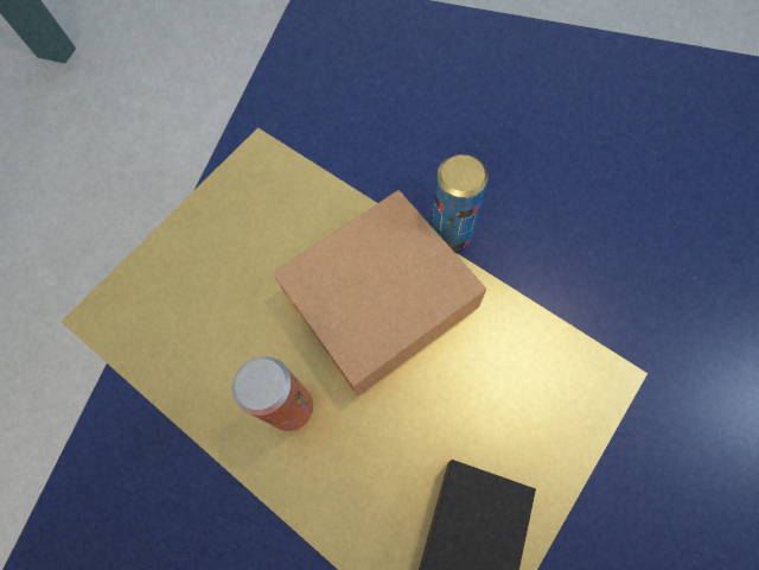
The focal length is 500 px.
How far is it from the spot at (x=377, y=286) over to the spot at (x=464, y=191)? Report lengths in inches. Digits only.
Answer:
5.5
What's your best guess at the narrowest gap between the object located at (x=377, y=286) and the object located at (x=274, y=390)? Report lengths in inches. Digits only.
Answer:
1.6
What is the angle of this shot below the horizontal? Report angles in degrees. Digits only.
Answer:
67
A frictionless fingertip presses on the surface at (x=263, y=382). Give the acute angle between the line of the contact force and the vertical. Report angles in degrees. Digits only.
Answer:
0
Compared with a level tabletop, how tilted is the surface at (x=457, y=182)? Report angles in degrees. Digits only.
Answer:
0
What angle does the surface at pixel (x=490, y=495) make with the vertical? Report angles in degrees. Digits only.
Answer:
90
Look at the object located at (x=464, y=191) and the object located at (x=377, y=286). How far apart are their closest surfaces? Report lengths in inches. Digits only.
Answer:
0.4
